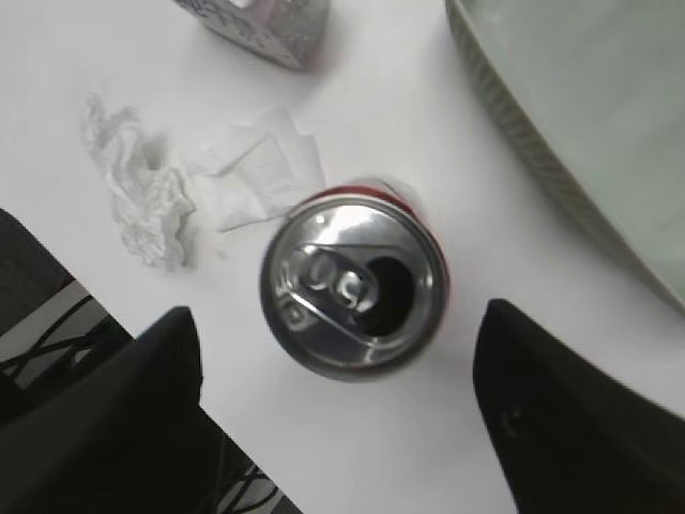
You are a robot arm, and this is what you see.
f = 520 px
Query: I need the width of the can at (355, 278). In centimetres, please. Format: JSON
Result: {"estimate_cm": 5.3}
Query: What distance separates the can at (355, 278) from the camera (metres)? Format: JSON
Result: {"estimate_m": 0.146}
